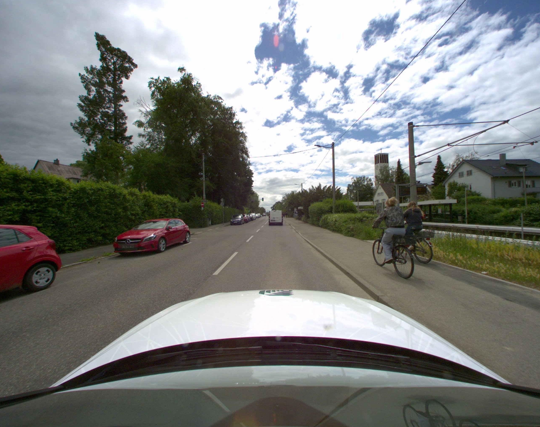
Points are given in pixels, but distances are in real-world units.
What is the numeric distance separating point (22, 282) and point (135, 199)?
9.74 metres

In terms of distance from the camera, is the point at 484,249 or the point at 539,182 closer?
the point at 484,249

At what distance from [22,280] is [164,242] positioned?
16.1 feet

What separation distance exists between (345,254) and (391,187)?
8353cm

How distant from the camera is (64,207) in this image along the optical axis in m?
8.73

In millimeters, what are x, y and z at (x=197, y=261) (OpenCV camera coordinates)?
(-2316, 1532, 6642)

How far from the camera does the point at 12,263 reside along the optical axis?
160 inches

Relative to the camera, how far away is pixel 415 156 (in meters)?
11.1

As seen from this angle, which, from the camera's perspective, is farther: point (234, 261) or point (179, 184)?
point (179, 184)

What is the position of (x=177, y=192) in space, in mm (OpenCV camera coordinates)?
(-13606, -2983, 30301)

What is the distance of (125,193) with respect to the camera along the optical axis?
12183 mm

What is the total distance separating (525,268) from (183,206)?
2557 centimetres

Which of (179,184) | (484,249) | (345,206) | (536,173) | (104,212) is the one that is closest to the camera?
(484,249)

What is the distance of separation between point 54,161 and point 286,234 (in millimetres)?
51267

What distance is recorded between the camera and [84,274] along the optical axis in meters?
5.73

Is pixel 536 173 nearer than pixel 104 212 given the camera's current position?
No

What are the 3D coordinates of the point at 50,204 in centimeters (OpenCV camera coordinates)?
(-866, -37, 820)

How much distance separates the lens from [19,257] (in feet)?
13.7

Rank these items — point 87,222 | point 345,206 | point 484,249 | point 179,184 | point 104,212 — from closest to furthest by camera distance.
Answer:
point 484,249 → point 87,222 → point 104,212 → point 345,206 → point 179,184

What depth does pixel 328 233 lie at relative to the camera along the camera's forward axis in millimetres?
14594

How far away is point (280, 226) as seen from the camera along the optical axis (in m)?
24.7

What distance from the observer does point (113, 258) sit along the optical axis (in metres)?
8.03

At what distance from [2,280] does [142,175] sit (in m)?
25.1
